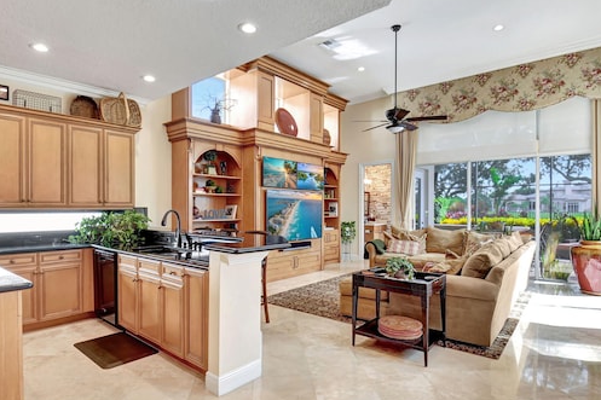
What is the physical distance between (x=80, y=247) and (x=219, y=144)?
2526 mm

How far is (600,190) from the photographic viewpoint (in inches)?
226

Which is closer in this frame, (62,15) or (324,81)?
(62,15)

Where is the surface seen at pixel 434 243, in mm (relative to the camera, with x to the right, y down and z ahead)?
(2455, 805, 6542)

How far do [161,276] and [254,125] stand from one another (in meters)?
3.49

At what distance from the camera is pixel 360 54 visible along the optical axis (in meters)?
5.99

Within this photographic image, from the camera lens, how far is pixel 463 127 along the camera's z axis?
7259 millimetres

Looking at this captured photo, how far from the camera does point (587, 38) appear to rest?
18.4 feet

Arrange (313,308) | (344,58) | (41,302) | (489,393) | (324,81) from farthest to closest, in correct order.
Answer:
1. (324,81)
2. (344,58)
3. (313,308)
4. (41,302)
5. (489,393)

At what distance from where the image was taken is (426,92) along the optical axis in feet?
24.8

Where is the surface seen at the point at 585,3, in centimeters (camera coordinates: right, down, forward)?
(359, -248, 464)

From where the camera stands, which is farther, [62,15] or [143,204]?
[143,204]

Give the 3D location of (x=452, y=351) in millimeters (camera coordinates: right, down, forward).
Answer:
(1394, 1392, 3255)

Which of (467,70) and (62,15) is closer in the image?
(62,15)

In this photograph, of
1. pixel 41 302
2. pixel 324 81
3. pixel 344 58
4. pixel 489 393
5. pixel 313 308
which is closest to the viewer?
pixel 489 393

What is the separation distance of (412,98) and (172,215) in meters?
5.58

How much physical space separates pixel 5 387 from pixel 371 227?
828 centimetres

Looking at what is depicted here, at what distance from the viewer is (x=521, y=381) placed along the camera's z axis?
8.83 ft

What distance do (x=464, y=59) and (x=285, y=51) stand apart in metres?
3.20

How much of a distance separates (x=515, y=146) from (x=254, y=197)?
4879 mm

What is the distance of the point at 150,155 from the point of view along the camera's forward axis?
510 centimetres

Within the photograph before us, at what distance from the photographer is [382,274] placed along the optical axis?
3454 millimetres

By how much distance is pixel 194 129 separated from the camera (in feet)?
16.8
